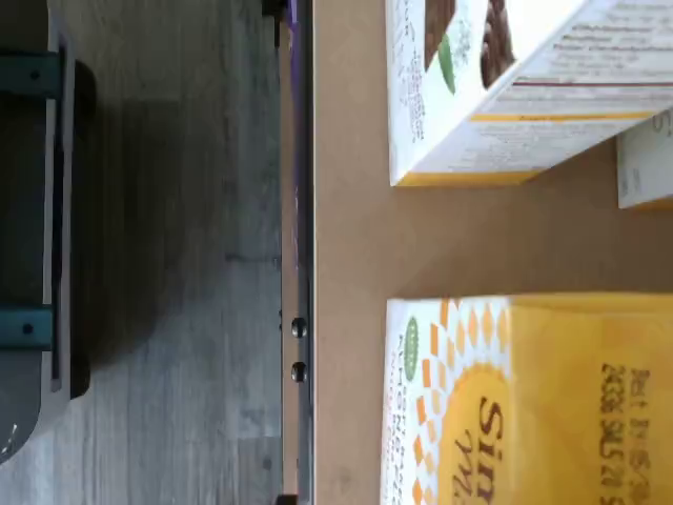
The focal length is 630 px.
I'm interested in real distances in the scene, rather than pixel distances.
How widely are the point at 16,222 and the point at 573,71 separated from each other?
0.607m

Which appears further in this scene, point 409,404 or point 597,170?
point 597,170

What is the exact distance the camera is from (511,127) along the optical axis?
6.50 inches

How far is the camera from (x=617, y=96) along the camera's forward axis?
0.467 ft

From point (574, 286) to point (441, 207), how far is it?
0.062 meters

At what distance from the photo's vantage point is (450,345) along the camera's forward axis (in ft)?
0.487

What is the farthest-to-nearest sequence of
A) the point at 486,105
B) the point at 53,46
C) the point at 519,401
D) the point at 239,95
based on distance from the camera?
the point at 239,95 → the point at 53,46 → the point at 486,105 → the point at 519,401

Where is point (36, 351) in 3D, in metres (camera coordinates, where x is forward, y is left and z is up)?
(0.578, 0.280, -0.079)

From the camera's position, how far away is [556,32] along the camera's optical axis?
4.20 inches

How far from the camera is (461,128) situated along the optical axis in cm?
16.4

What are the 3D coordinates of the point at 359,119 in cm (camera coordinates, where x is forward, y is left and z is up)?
(25.0, -0.5, 5.7)

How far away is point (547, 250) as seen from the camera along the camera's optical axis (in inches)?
10.00

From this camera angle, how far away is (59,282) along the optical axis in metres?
0.649

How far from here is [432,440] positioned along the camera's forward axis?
0.518ft

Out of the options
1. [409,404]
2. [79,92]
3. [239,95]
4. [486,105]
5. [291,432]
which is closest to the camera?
[486,105]

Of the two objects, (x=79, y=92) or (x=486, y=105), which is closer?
(x=486, y=105)

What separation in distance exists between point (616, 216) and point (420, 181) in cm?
8.5

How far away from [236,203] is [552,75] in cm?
87.0

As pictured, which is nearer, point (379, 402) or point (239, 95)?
point (379, 402)

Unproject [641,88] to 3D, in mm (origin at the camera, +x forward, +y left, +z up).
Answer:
(138, -64, 38)

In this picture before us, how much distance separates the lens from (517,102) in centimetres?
14.3

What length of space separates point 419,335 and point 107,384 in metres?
0.849

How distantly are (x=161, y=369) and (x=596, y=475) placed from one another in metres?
0.896
